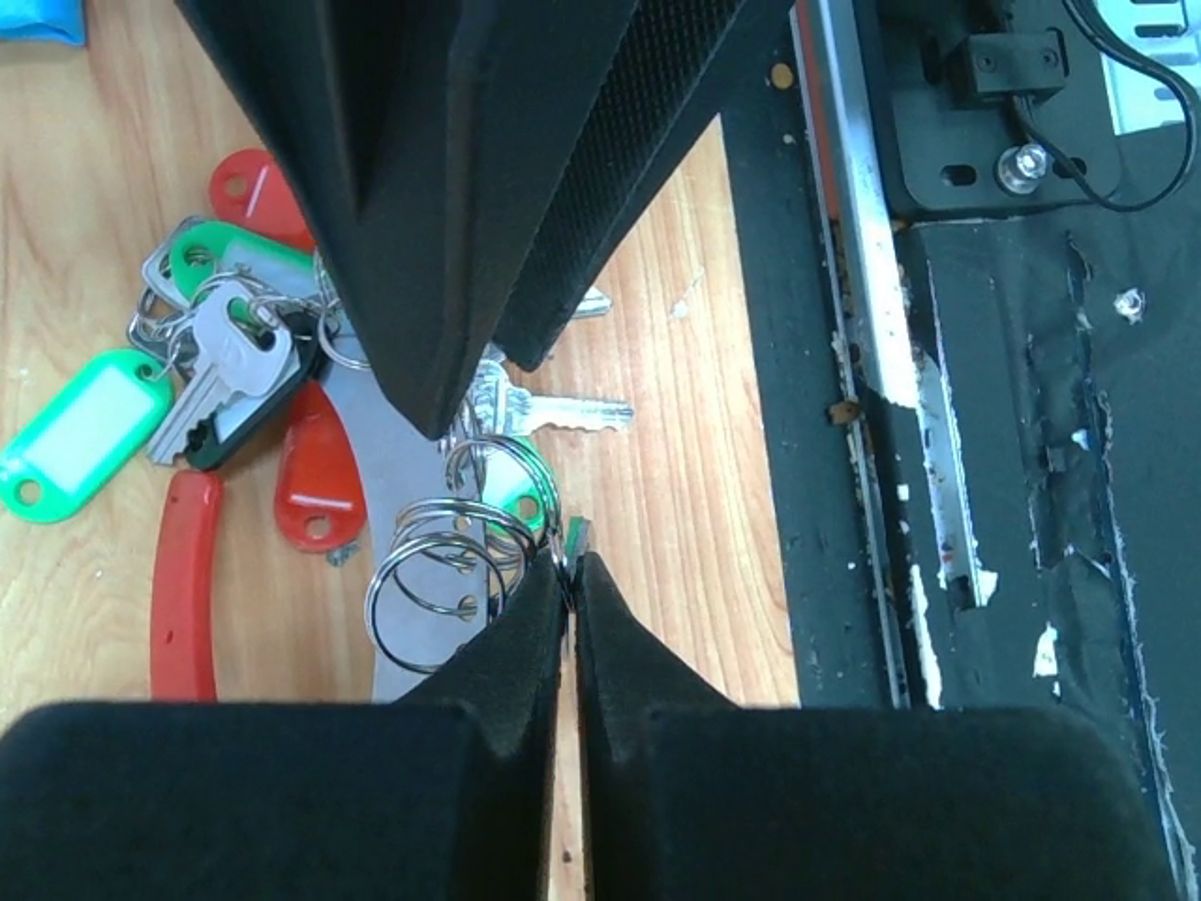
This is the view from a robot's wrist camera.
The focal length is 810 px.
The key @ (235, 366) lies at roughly 19 centimeters from the camera.
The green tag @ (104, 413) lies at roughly 20 centimeters from the camera.
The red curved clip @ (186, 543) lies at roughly 19 centimeters from the camera.
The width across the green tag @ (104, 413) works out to 2 centimeters.
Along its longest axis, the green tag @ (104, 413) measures 5 centimeters.
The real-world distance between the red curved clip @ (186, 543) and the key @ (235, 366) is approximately 4 centimeters.
